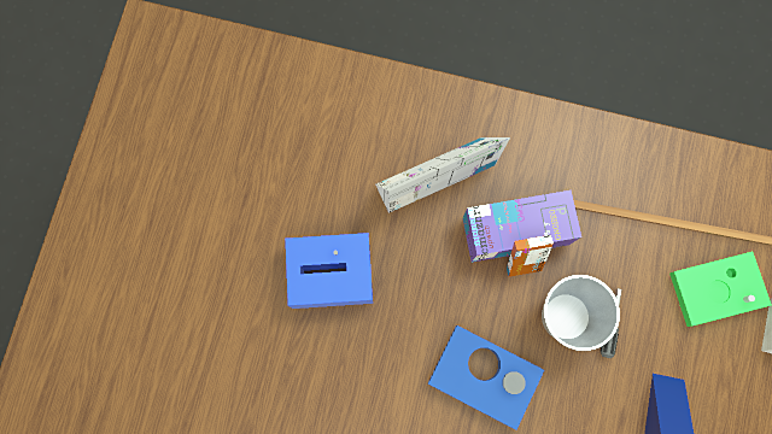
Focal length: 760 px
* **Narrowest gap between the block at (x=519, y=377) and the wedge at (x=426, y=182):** 17 cm
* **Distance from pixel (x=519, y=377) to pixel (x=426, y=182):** 27 cm
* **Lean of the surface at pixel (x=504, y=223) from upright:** 90 deg
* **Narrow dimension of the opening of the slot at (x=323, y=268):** 1 cm
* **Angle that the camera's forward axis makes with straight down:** 11 deg
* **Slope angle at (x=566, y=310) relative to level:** 0 deg
